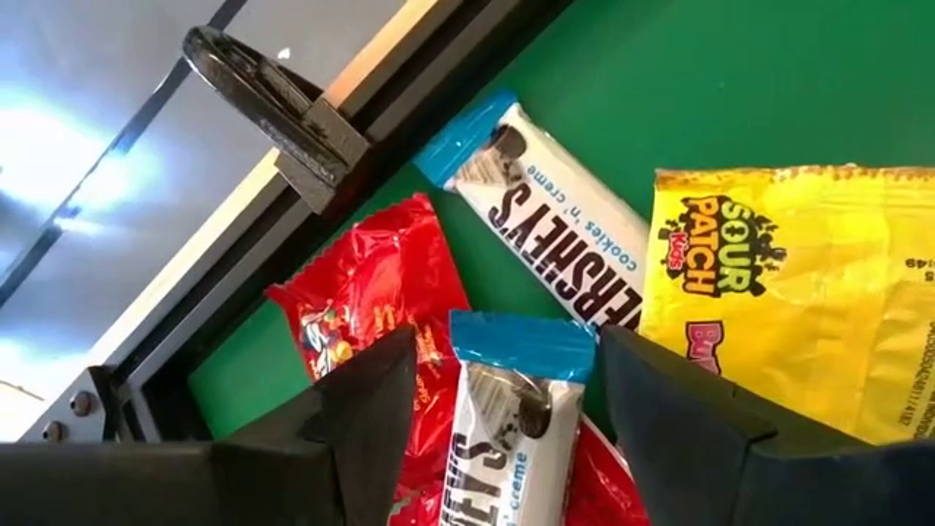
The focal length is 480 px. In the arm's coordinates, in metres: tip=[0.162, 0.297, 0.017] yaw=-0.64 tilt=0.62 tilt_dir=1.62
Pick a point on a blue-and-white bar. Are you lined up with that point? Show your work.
Blue-and-white bar: pixel (498, 424)
Where the gripper would land if lowered vertically: (518, 350)
Error right in the image ≈ -0.005 m
Error up in the image ≈ -0.017 m
Image right, in the arm's axes = (cos(yaw), sin(yaw)) = (cos(-0.64), sin(-0.64)) = (0.802, -0.597)
Image up, in the arm's axes = (-sin(yaw), cos(yaw)) = (0.597, 0.802)
Move = error right × image right + error up × image up = -0.005 × (0.802, -0.597) + (-0.017) × (0.597, 0.802) = (-0.014, -0.011) m
New position = tip + move = (0.162, 0.297) + (-0.014, -0.011) = (0.148, 0.286) m
Distance to move = √((-0.014)² + (-0.011)²) = 0.018 m
Lined up (within 0.02 m)? 0.018 < 0.02, so yes
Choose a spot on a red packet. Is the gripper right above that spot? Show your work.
Red packet: pixel (373, 300)
Where the gripper would land if lowered vertically: (518, 350)
Error right in the image ≈ -0.047 m
Error up in the image ≈ 0.013 m
Image right, in the arm's axes = (cos(yaw), sin(yaw)) = (cos(-0.64), sin(-0.64)) = (0.802, -0.597)
Image up, in the arm's axes = (-sin(yaw), cos(yaw)) = (0.597, 0.802)
Move = error right × image right + error up × image up = -0.047 × (0.802, -0.597) + 0.013 × (0.597, 0.802) = (-0.030, 0.038) m
New position = tip + move = (0.162, 0.297) + (-0.030, 0.038) = (0.132, 0.335) m
Distance to move = √((-0.030)² + 0.038²) = 0.048 m
Lined up (within 0.02 m)? 0.048 ≥ 0.02, so no
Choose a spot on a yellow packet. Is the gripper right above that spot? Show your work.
Yellow packet: pixel (798, 294)
Where the gripper would land if lowered vertically: (518, 350)
Error right in the image ≈ 0.060 m
Error up in the image ≈ 0.012 m
Image right, in the arm's axes = (cos(yaw), sin(yaw)) = (cos(-0.64), sin(-0.64)) = (0.802, -0.597)
Image up, in the arm's axes = (-sin(yaw), cos(yaw)) = (0.597, 0.802)
Move = error right × image right + error up × image up = 0.060 × (0.802, -0.597) + 0.012 × (0.597, 0.802) = (0.055, -0.026) m
New position = tip + move = (0.162, 0.297) + (0.055, -0.026) = (0.217, 0.271) m
Distance to move = √(0.055² + (-0.026)²) = 0.061 m
Lined up (within 0.02 m)? 0.061 ≥ 0.02, so no
